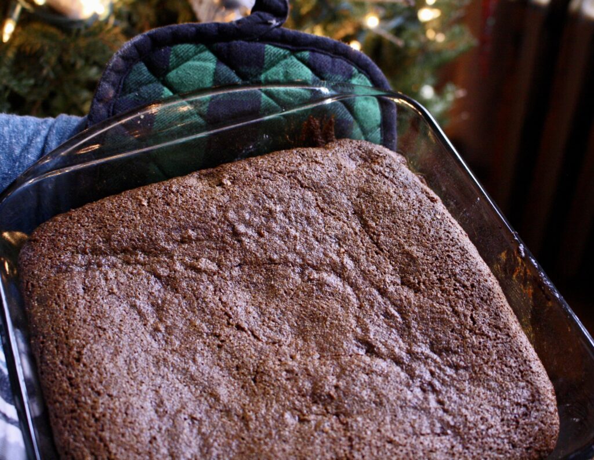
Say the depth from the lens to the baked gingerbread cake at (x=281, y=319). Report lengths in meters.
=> 0.330
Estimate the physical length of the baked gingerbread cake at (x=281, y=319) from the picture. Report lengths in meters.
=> 0.205
